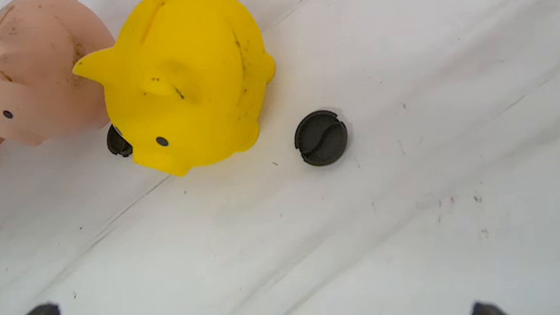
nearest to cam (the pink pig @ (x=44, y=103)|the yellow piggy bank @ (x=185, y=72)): the yellow piggy bank
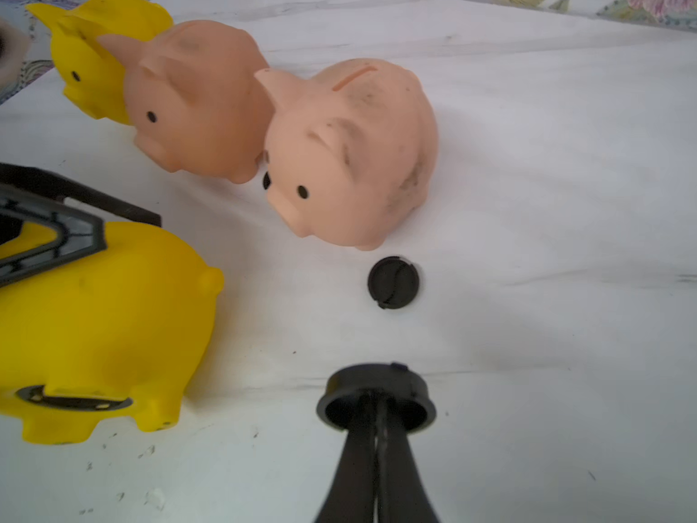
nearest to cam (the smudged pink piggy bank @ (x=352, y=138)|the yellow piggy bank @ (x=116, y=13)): the smudged pink piggy bank
